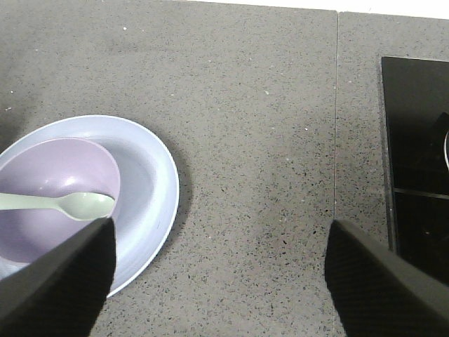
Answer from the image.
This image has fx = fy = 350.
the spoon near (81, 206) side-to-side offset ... Left by 15 cm.
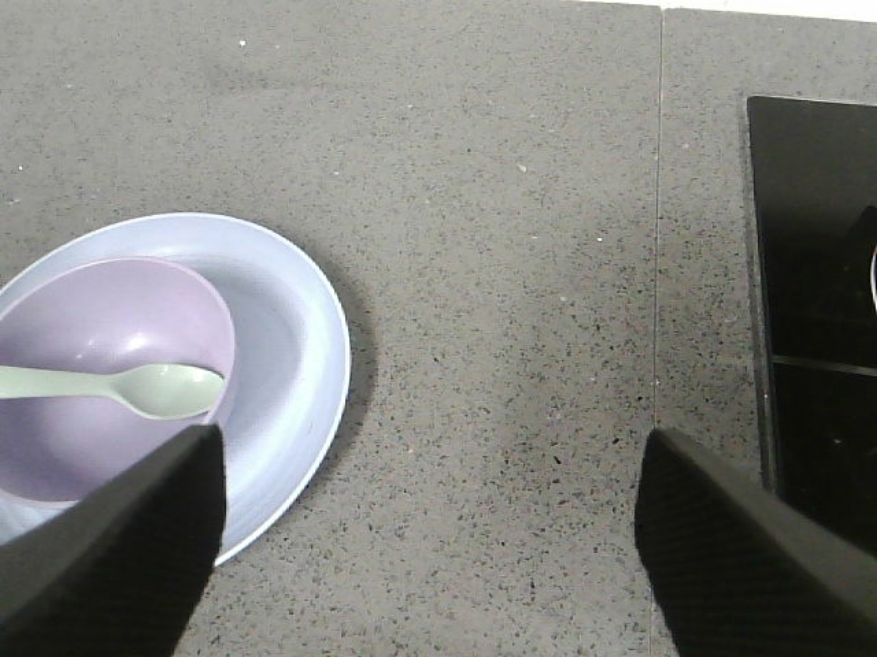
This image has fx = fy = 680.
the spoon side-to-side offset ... Left by 15 cm.
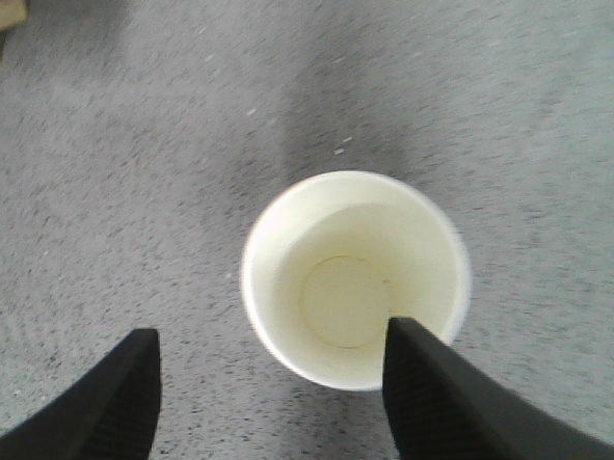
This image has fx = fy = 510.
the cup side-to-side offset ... Right by 5 cm.
